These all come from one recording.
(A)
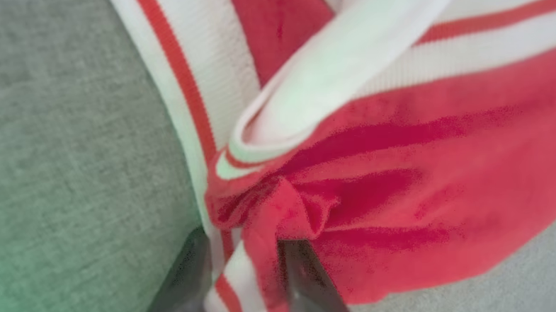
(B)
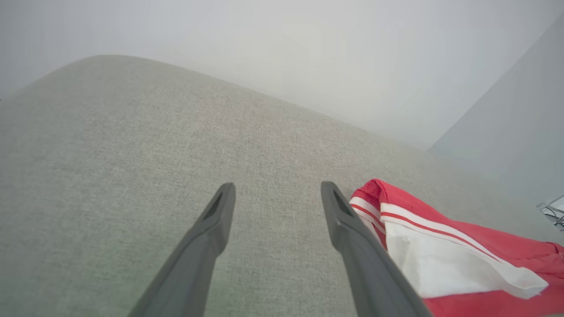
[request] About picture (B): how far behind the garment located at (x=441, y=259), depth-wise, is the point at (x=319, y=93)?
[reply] I'd say 41.6 cm.
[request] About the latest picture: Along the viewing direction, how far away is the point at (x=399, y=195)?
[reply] It's roughly 21.0 cm from the lens.
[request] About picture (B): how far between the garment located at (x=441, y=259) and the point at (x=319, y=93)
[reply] Around 50.6 cm, point to point.
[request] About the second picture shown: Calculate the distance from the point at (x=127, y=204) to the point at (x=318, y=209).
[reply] The distance is about 16.9 cm.
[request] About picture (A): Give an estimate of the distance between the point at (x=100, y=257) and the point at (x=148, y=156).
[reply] The distance is about 2.3 cm.
